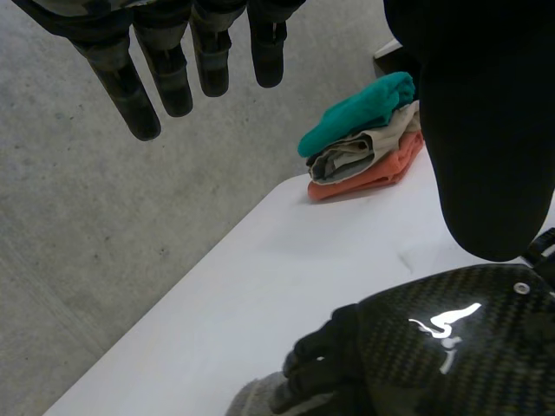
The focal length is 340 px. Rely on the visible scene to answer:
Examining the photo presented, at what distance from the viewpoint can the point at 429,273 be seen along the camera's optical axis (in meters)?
0.39

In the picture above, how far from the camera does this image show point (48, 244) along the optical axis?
0.59 m

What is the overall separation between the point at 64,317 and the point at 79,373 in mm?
104

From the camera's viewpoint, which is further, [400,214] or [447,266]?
[400,214]

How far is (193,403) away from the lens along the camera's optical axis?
1.290 ft

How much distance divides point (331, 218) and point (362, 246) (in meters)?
0.14

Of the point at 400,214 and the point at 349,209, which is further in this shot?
the point at 349,209

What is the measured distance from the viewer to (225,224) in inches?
34.32

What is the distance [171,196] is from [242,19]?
60.9 cm

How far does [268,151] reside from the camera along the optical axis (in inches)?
40.43

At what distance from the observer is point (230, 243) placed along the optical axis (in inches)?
31.30

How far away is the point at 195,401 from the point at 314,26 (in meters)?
1.33

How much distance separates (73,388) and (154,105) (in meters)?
0.58

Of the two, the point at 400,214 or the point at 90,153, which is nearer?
the point at 400,214

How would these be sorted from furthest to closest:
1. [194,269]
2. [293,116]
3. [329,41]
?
[329,41] → [293,116] → [194,269]

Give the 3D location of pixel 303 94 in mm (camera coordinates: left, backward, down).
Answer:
(-90, -1196, -412)

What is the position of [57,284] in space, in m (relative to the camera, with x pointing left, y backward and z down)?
(0.385, -0.590, 0.129)

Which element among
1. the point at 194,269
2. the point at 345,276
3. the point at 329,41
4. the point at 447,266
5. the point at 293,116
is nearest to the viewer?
the point at 447,266

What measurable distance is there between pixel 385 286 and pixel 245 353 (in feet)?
0.62

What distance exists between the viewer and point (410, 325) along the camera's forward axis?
0.551 feet

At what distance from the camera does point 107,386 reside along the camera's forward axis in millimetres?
520

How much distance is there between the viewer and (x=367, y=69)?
1.59m

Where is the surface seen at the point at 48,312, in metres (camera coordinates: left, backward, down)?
(0.393, -0.575, 0.173)
